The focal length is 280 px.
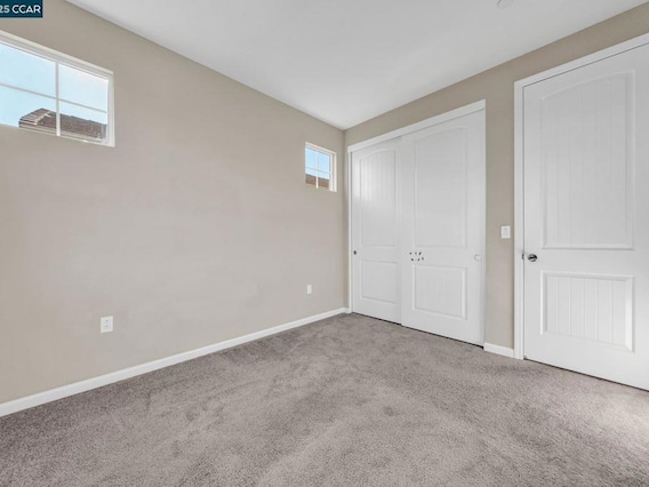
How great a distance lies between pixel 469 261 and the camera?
9.36ft

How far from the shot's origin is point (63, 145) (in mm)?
2045

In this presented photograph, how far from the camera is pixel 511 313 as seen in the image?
2.50 metres

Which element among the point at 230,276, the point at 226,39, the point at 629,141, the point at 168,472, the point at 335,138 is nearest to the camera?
the point at 168,472

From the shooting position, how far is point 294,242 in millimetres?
3526

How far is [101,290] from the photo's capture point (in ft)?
7.19

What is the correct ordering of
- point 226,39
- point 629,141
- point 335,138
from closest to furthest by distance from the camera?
1. point 629,141
2. point 226,39
3. point 335,138

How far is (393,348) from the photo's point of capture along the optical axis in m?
2.78

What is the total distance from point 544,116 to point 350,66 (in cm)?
179

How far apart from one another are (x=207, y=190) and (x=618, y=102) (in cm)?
346

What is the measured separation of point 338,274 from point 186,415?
2.65 m

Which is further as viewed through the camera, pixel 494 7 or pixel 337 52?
pixel 337 52

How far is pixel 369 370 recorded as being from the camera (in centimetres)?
231

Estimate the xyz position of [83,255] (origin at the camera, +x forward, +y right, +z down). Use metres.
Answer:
(2.12, -1.76, 0.09)

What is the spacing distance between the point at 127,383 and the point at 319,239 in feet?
8.06

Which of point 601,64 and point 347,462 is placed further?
point 601,64

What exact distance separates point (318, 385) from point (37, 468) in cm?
150

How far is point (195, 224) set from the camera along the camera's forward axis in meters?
2.70

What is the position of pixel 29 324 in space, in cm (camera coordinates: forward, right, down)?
(193, -195, 53)

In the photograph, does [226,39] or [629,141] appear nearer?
[629,141]

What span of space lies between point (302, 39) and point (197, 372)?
293cm

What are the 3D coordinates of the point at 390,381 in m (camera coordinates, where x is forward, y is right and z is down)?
(2.13, 0.52, 1.07)

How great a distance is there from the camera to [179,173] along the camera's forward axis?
2596mm
